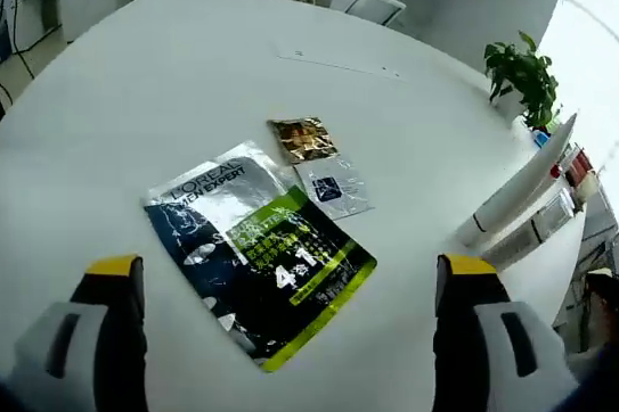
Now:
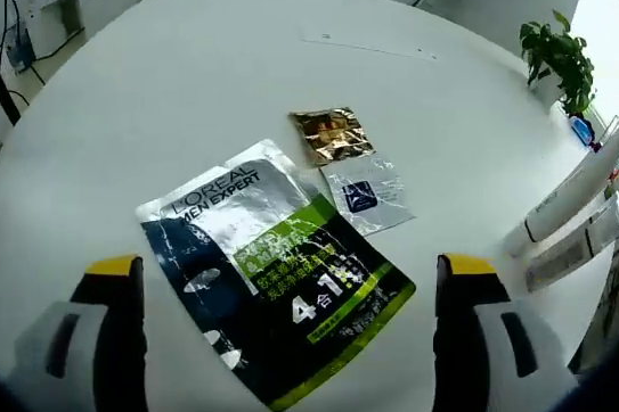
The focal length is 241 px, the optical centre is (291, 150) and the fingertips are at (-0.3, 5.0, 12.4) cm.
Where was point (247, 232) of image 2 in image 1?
[237, 214]
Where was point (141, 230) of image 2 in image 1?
[144, 213]
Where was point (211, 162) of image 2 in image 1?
[201, 157]
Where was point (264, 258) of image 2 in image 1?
[252, 234]
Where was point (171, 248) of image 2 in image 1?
[172, 228]
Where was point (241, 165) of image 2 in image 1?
[228, 161]
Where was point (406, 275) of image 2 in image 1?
[368, 252]
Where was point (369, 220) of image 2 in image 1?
[336, 208]
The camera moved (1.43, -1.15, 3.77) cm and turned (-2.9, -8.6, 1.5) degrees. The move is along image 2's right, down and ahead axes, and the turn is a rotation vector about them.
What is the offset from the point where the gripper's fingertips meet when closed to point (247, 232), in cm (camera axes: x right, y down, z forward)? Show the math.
Same point in image 1: (237, 214)
Lens distortion: small
Without the rotation = (237, 214) rotated by (2.9, 8.6, -1.5) degrees = (276, 201)
Parallax in y = 201 - 232 = -31 px
Pixels from centre = 201 - 150 = 51 px
Depth = (focal length * move down - pixels from centre * move ahead) / parallax = (241 * (-1.15) - 51 * 3.77) / (-31) = (-277.15 - 192.27) / (-31) = -469.42 / (-31) = 15.1 cm
Right of the camera ~ -2.9 cm
Down from the camera ~ 5.4 cm
From the fingertips = (right, down, depth) - fingertips = (-2.9, 5.4, 15.1) - (-0.3, 5.0, 12.4) = (-2.6, 0.4, 2.7) cm
Between the fingers? no
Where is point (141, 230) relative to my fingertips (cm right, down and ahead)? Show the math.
Same point in image 1: (144, 213)
Lens distortion: significant, but it mostly cancels in the depth
Without the rotation = (144, 213) rotated by (2.9, 8.6, -1.5) degrees = (192, 199)
Parallax in x = 192 - 141 = 51 px
Pixels from centre = 192 - 291 = -99 px
Depth = (focal length * move right - pixels from centre * move ahead) / parallax = (241 * 1.43 - (-99) * 3.77) / 51 = (344.63 - (-373.23)) / 51 = 717.86 / 51 = 14.1 cm
Right of the camera ~ -10.6 cm
Down from the camera ~ 5.7 cm
From the fingertips = (right, down, depth) - fingertips = (-10.6, 5.7, 14.1) - (-0.3, 5.0, 12.4) = (-10.3, 0.7, 1.7) cm
Between the fingers? no
